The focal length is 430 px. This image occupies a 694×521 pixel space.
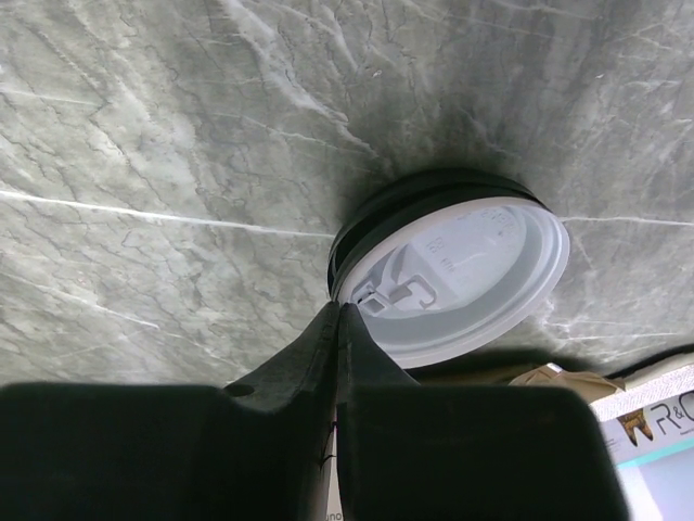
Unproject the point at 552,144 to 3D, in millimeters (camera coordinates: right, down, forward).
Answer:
(70, -40, 150)

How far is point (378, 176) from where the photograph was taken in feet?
0.50

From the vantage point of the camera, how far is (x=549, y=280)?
0.18 m

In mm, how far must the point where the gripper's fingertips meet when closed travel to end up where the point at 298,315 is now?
79

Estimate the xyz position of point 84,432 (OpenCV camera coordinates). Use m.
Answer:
(-0.020, 0.013, 0.031)

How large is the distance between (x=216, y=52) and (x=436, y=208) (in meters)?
0.08

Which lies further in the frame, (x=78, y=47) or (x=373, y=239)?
(x=373, y=239)

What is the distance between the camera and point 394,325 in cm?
18.9

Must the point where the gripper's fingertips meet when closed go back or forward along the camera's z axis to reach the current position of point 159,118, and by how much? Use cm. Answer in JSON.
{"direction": "back", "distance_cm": 2.5}

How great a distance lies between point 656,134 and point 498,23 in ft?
0.27

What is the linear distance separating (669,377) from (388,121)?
0.34 metres

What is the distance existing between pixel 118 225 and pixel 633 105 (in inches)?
7.26

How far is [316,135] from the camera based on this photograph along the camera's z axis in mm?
135

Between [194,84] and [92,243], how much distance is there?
84 millimetres

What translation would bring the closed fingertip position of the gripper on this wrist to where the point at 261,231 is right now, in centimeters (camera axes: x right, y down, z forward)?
(-3.2, -2.9, 1.9)

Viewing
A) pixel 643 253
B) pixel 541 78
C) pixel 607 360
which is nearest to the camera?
pixel 541 78

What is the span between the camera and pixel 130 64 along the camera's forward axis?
0.11 meters

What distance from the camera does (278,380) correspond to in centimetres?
8.1

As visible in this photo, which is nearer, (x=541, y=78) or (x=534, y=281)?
(x=541, y=78)

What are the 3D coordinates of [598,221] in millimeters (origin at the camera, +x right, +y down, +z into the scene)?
(108, -16, 189)

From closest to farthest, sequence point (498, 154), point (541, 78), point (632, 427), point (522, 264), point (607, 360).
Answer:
point (541, 78), point (498, 154), point (522, 264), point (607, 360), point (632, 427)

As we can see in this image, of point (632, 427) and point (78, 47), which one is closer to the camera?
point (78, 47)

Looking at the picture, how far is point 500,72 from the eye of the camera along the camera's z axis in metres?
0.12

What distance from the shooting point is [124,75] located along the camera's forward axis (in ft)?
0.37

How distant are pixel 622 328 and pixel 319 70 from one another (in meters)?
0.27

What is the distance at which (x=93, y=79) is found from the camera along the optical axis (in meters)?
0.11

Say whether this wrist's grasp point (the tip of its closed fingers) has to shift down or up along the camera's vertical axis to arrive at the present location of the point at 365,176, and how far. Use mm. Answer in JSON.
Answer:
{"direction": "up", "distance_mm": 48}
